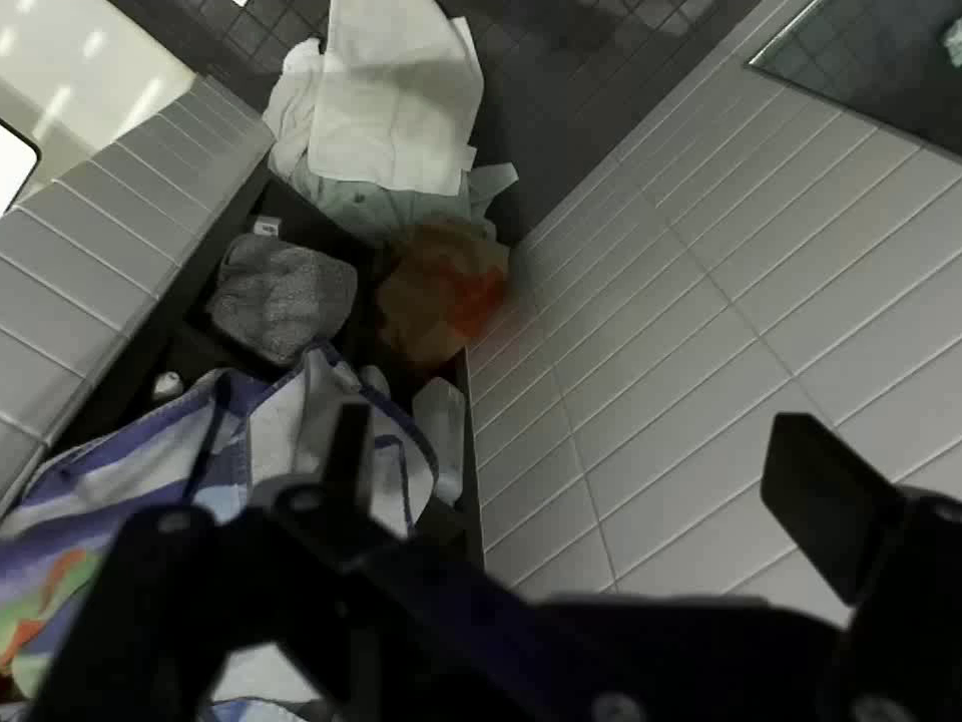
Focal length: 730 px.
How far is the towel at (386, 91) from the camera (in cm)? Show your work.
Real span ≈ 28.0 cm
Edges: (321, 82), (478, 104)
Span in pixels = √((478 - 321)² + (104 - 82)²) = 159 px
Distance = focal length · real span / span in pixels = 730 · 28.0 / 159 = 128.6 cm
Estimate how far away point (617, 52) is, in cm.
131.0
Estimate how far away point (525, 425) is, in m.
1.050
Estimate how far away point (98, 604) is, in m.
0.090
